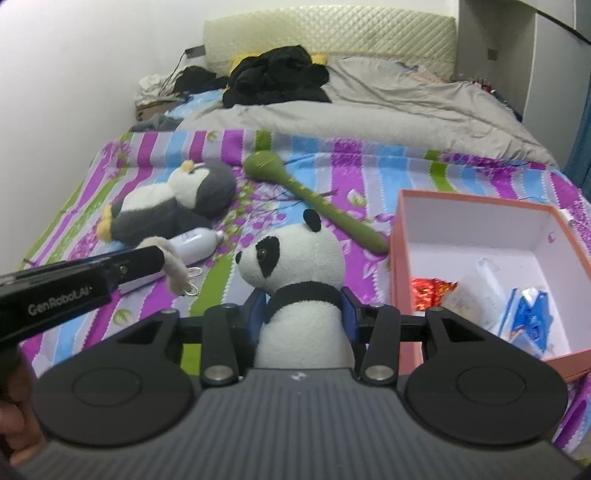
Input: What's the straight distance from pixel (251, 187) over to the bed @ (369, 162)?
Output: About 300mm
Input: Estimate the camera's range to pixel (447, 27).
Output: About 1315mm
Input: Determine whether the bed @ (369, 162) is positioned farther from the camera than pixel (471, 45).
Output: No
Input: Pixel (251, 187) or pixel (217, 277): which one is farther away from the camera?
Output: Pixel (251, 187)
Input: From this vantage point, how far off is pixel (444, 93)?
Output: About 919mm
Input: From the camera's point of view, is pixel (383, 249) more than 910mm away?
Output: No
